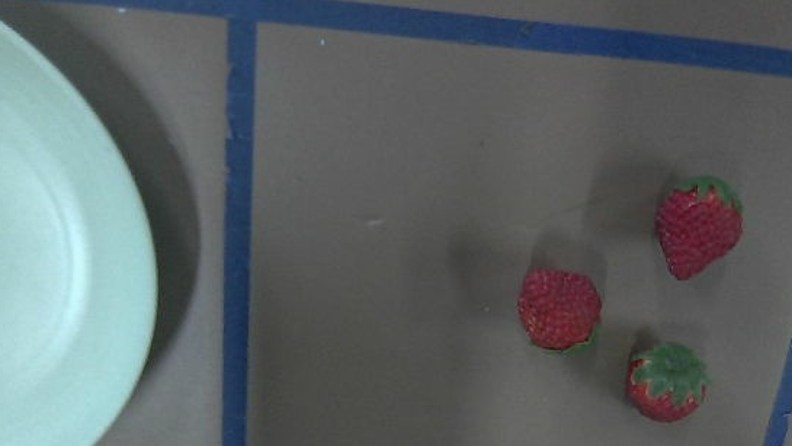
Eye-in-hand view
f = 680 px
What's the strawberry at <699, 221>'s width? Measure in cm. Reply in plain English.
Side to side, the width of the strawberry at <699, 221> is about 3.2 cm.

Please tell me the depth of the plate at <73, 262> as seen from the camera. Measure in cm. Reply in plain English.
The plate at <73, 262> is at a depth of 24.4 cm.

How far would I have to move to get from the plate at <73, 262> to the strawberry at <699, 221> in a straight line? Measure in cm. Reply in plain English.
The segment joining the plate at <73, 262> and the strawberry at <699, 221> has a length of 22.6 cm.

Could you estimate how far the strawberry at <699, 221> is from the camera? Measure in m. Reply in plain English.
Relative to the camera, the strawberry at <699, 221> sits at a depth of 0.245 m.

